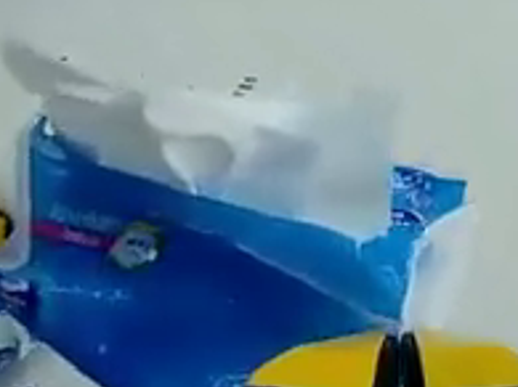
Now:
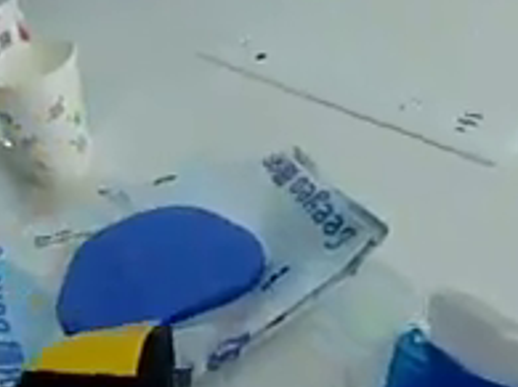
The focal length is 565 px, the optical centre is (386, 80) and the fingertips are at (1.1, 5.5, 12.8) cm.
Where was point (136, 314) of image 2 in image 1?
out of view
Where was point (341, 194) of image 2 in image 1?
[142, 176]
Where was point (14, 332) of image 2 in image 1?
out of view
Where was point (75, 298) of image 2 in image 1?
out of view
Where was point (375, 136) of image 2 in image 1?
[169, 114]
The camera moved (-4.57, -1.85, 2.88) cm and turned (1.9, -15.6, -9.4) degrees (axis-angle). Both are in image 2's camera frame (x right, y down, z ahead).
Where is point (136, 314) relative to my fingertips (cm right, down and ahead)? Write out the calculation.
Match in image 1: out of view, so can't triangulate
Depth: about 23.2 cm
Right of the camera: about -11.8 cm
Down from the camera: about 11.1 cm
From the fingertips = (right, down, depth) - fingertips = (-11.8, 11.1, 23.2) - (1.1, 5.5, 12.8) = (-12.9, 5.6, 10.4) cm
Would the fingertips close on that exact spot? no
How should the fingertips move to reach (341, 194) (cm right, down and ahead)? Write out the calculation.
Match in image 1: (142, 176)
Lens distortion: too large to triangulate
Depth: about 29.6 cm
Right of the camera = (x - centre x) * depth / focal length = (341 - 386) * 29.6 / 565 = -2.4 cm
Down from the camera = (y - centre y) * depth / focal length = (194 - 80) * 29.6 / 565 = 6.0 cm
From the fingertips = (right, down, depth) - fingertips = (-2.4, 6.0, 29.6) - (1.1, 5.5, 12.8) = (-3.5, 0.5, 16.8) cm
Would the fingertips close on that exact spot? no
